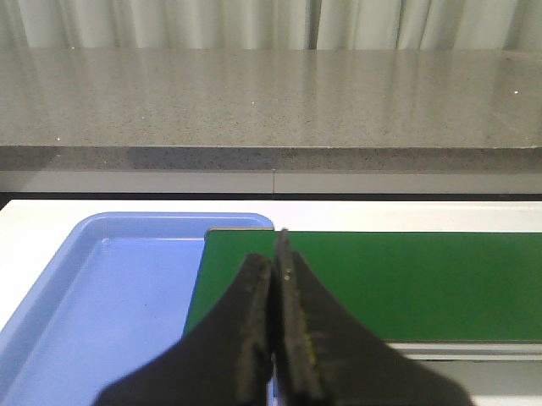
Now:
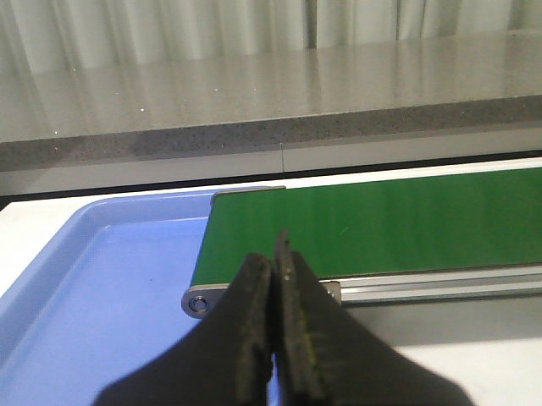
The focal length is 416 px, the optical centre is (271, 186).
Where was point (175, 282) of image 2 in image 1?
[167, 308]
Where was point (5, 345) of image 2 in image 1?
[14, 364]
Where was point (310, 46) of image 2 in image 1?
[310, 47]
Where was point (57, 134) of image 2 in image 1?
[59, 141]
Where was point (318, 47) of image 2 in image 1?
[318, 49]
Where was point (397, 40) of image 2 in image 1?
[396, 49]
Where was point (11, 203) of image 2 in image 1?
[11, 201]
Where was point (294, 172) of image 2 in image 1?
[283, 194]
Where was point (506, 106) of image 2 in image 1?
[485, 155]
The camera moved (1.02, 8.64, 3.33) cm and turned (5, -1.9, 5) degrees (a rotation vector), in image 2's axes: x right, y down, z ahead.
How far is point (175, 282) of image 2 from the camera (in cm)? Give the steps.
Same point in image 1: (167, 308)
Lens distortion: small
Without the rotation = (167, 308) rotated by (-5, 1.9, -5) degrees = (191, 356)
Shift in y = 356 - 282 = 74 px
Pixels from centre = 356 - 186 = 170 px
Depth = (focal length * move down - pixels from centre * move ahead) / shift = (416 * 8.64 - 170 * 3.33) / 74 = (3594.24 - 566.1) / 74 = 3028.14 / 74 = 40.9 cm
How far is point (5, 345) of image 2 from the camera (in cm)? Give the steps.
Same point in image 1: (14, 364)
Lens distortion: small
Without the rotation = (14, 364) rotated by (-5, 1.9, -5) degrees = (40, 427)
Shift in y = 427 - 345 = 82 px
Pixels from centre = 427 - 186 = 241 px
Depth = (focal length * move down - pixels from centre * move ahead) / shift = (416 * 8.64 - 241 * 3.33) / 82 = (3594.24 - 802.53) / 82 = 2791.71 / 82 = 34.0 cm
